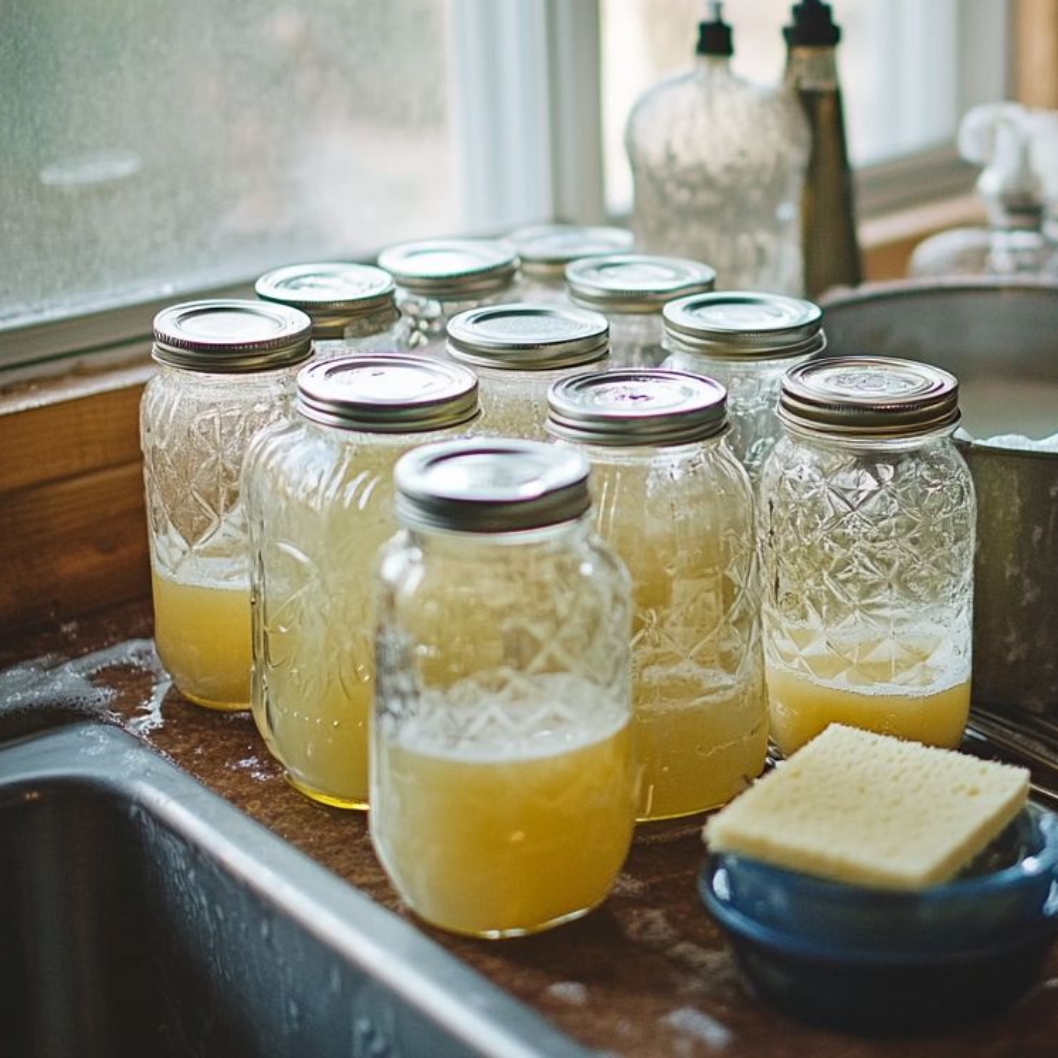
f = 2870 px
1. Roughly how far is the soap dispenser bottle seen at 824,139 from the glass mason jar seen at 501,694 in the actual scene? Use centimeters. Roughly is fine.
approx. 51 centimeters
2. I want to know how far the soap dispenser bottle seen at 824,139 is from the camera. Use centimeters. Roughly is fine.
approx. 151 centimeters
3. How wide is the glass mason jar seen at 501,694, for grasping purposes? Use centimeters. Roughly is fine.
approx. 10 centimeters
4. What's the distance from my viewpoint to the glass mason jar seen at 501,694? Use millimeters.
approx. 1080 millimeters
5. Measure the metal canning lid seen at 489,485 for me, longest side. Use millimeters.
approx. 71 millimeters
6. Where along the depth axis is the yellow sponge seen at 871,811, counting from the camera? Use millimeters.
approx. 1079 millimeters
